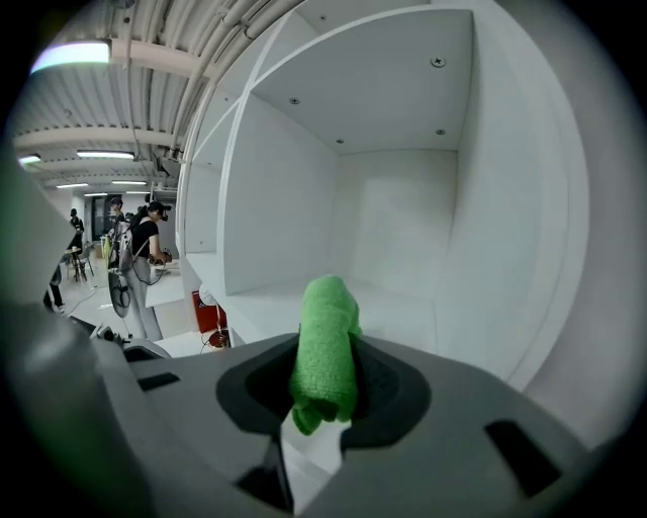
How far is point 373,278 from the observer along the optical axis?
0.322 m

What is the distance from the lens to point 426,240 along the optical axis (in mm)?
256

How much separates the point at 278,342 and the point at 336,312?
0.041m

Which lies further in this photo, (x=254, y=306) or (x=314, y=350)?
(x=254, y=306)

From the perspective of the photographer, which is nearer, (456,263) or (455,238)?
(456,263)

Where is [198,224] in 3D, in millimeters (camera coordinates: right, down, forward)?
(-446, -120, 440)

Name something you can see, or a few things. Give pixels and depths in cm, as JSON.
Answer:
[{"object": "cloth", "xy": [326, 350], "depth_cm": 7.6}, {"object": "shelf board", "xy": [274, 300], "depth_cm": 20.1}]

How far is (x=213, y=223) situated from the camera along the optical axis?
1.589ft

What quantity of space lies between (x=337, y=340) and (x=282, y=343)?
3.3 centimetres

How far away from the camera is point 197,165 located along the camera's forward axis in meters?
0.381

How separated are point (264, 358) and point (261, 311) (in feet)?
0.392

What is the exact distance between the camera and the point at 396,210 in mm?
279

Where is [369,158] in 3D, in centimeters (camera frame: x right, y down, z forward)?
(9.5, -21.6, 29.0)

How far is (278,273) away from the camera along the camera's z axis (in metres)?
0.261

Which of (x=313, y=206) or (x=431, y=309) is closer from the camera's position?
(x=431, y=309)

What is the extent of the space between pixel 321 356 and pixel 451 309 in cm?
16.6

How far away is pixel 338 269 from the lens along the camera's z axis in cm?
36.5

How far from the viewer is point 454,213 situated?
0.711 ft
